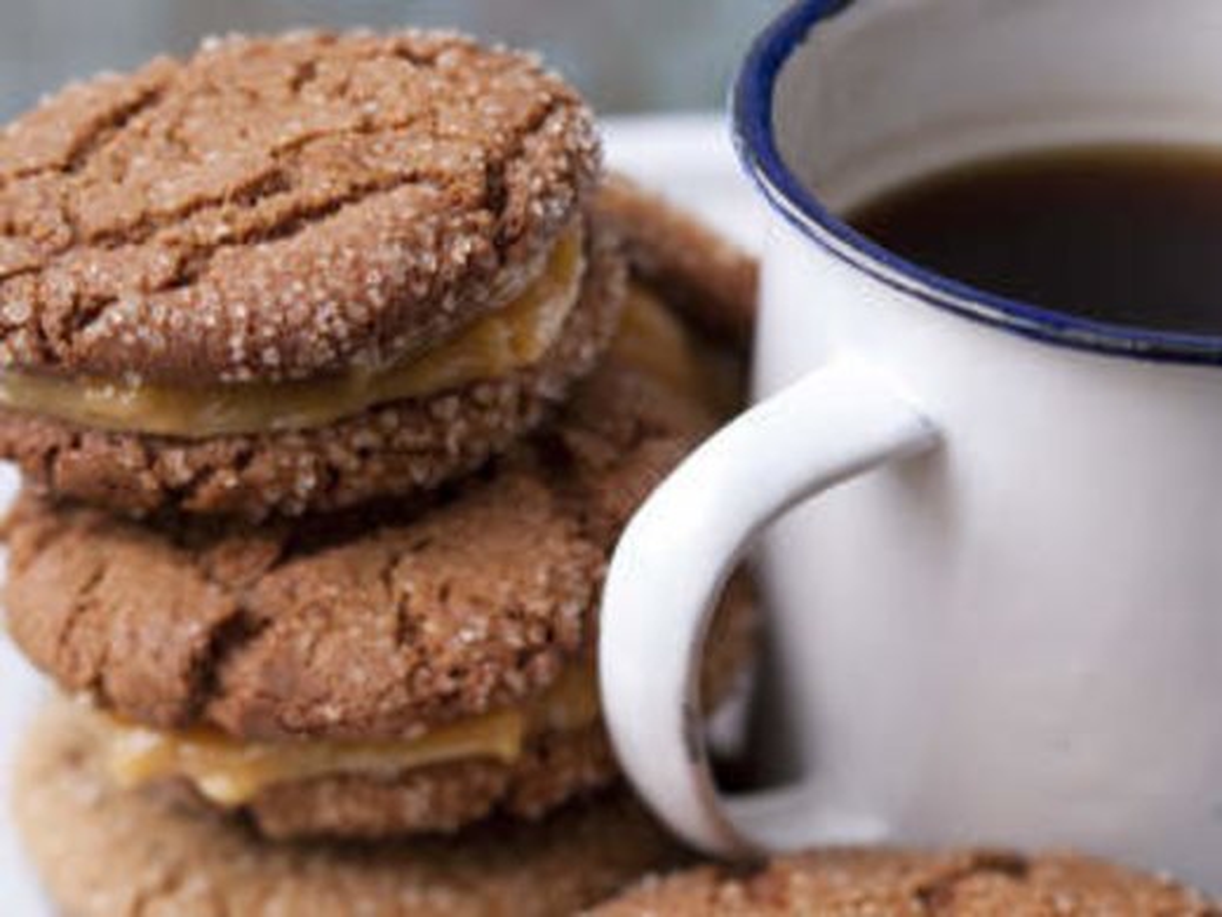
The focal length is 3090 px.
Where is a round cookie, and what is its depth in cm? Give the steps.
Location: (351, 588)
Edges: (34, 659), (710, 426)
Size in the image = √((710 - 34)² + (659 - 426)²) = 715 px
Real size ≈ 6.6 cm
Distance from the camera = focal length · real size / size in the image = 3090 · 6.6 / 715 = 28.5 cm
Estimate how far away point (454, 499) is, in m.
0.30
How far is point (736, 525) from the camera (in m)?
0.27
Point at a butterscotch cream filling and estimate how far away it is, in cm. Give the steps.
Location: (316, 760)
Edges: (109, 770), (598, 718)
Size in the image = √((598 - 109)² + (770 - 718)²) = 492 px
Real size ≈ 4.6 cm
Distance from the camera = focal length · real size / size in the image = 3090 · 4.6 / 492 = 28.9 cm
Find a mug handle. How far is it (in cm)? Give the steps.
Location: (699, 570)
Edges: (647, 800), (840, 358)
Size in the image = √((840 - 647)² + (800 - 358)²) = 482 px
Real size ≈ 4.3 cm
Distance from the camera = focal length · real size / size in the image = 3090 · 4.3 / 482 = 27.6 cm
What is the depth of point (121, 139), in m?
0.29
